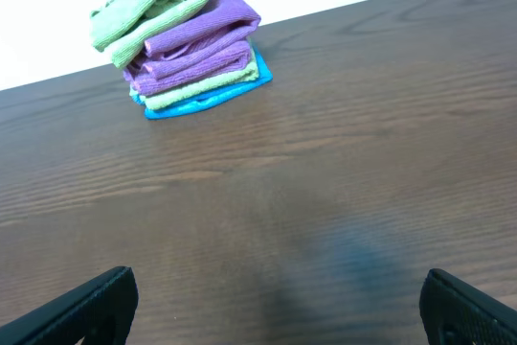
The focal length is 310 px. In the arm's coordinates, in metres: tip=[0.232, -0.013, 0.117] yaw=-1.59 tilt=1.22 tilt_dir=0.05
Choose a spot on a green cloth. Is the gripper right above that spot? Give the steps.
Green cloth: at (159, 101)
Where the gripper would land: below the image
Gap right in the image ≈ -0.160 m
Gap up in the image ≈ 0.282 m
Image right, in the arm's axes = (cos(yaw), sin(yaw)) = (cos(-1.59), sin(-1.59)) = (-0.019, -1.000)
Image up, in the arm's axes = (-sin(yaw), cos(yaw)) = (1.000, -0.019)
Move = gap right * image right + gap up * image up = -0.160 * (-0.019, -1.000) + 0.282 * (1.000, -0.019) = (0.285, 0.155) m
New position = tip + move = (0.232, -0.013) + (0.285, 0.155) = (0.517, 0.142) m
Distance to move = sqrt(0.285^2 + 0.155^2) = 0.324 m
Lined up (within 0.02 m)? 0.324 >= 0.02, so no
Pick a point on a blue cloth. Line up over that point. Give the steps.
Blue cloth: at (213, 97)
Where the gripper would land: below the image
Gap right in the image ≈ -0.101 m
Gap up in the image ≈ 0.304 m
Image right, in the arm's axes = (cos(yaw), sin(yaw)) = (cos(-1.59), sin(-1.59)) = (-0.019, -1.000)
Image up, in the arm's axes = (-sin(yaw), cos(yaw)) = (1.000, -0.019)
Move = gap right * image right + gap up * image up = -0.101 * (-0.019, -1.000) + 0.304 * (1.000, -0.019) = (0.306, 0.095) m
New position = tip + move = (0.232, -0.013) + (0.306, 0.095) = (0.538, 0.082) m
Distance to move = sqrt(0.306^2 + 0.095^2) = 0.320 m
Lined up before moving (within 0.02 m)? 0.320 >= 0.02, so no
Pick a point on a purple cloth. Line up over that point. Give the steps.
Purple cloth: at (229, 60)
Where the gripper would land: below the image
Gap right in the image ≈ -0.070 m
Gap up in the image ≈ 0.312 m
Image right, in the arm's axes = (cos(yaw), sin(yaw)) = (cos(-1.59), sin(-1.59)) = (-0.019, -1.000)
Image up, in the arm's axes = (-sin(yaw), cos(yaw)) = (1.000, -0.019)
Move = gap right * image right + gap up * image up = -0.070 * (-0.019, -1.000) + 0.312 * (1.000, -0.019) = (0.313, 0.064) m
New position = tip + move = (0.232, -0.013) + (0.313, 0.064) = (0.545, 0.051) m
Distance to move = sqrt(0.313^2 + 0.064^2) = 0.319 m
Lined up before moving (within 0.02 m)? 0.319 >= 0.02, so no
